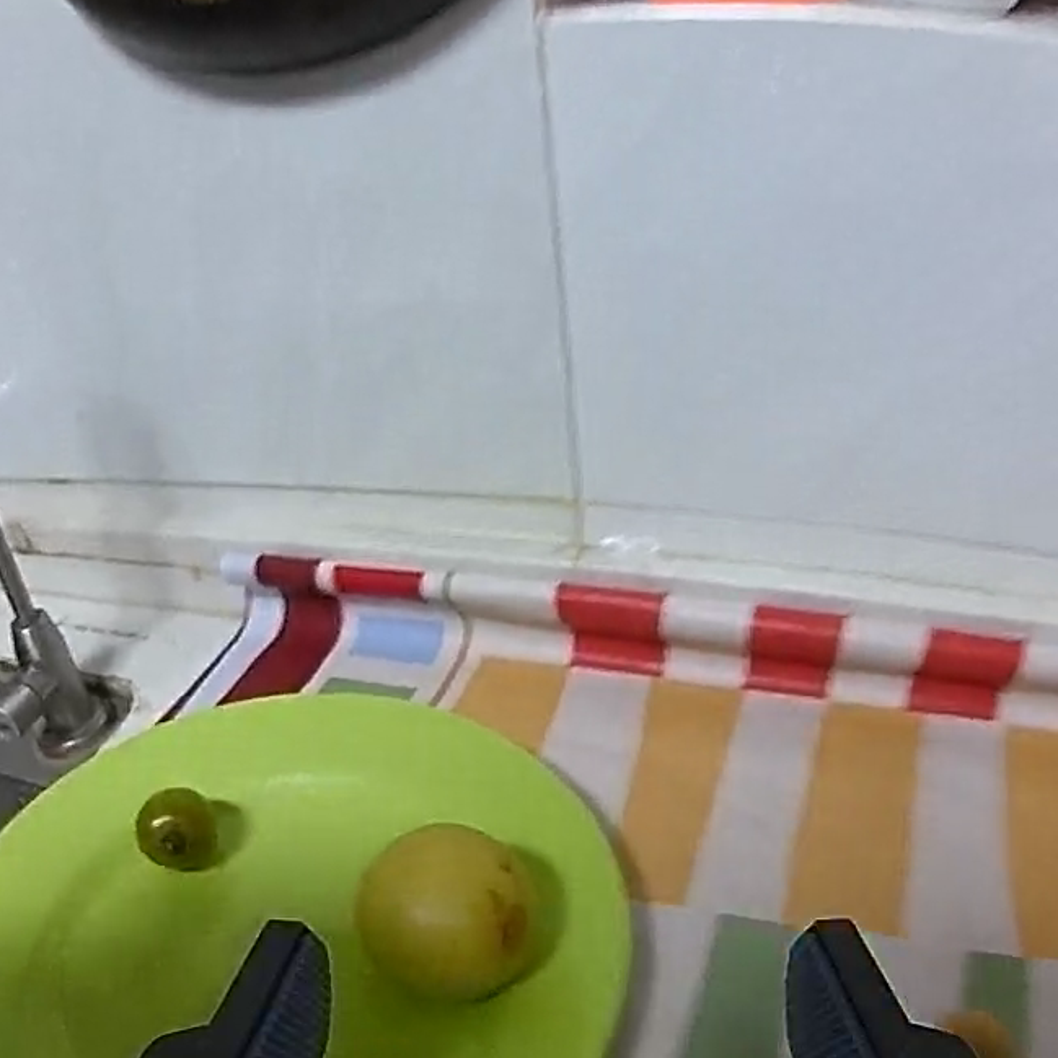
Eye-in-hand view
On a mirror-reversed display of this view, which side of the yellow-green round fruit near (x=450, y=912) would the small green fruit near (x=180, y=825) show up on, left or right?
Answer: right
Were the wrist camera rolled upside down about its lens axis, would the yellow-green round fruit near (x=450, y=912) show up to the left or right of the small green fruit near (x=180, y=825)?
Answer: left
